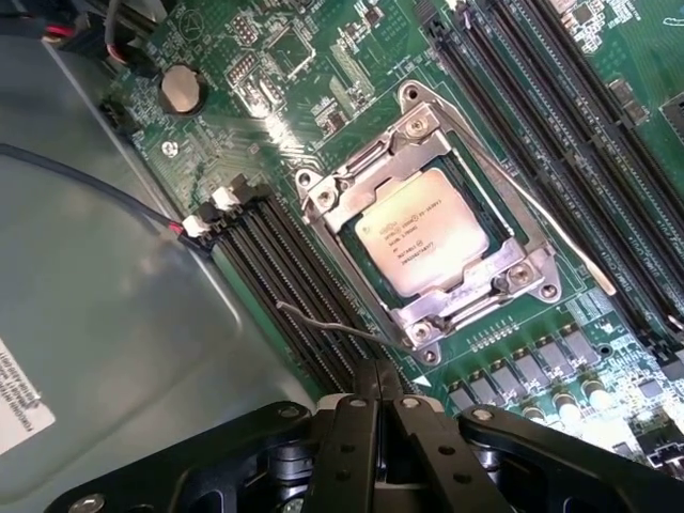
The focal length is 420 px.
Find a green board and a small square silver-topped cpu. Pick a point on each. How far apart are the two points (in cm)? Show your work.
Green board: pixel (305, 82), depth ≈ 17.5 cm
Small square silver-topped cpu: pixel (421, 234), depth ≈ 16.6 cm
Gap in the image plane ≈ 7.9 cm
Depth gap = 17.5 - 16.6 = 0.9 cm
Distance = √(gap in the image plane² + depth gap²) = √(7.9² + 0.9²) = 8.0 cm
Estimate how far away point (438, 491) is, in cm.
7.3
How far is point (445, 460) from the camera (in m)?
0.082
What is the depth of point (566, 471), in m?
0.082
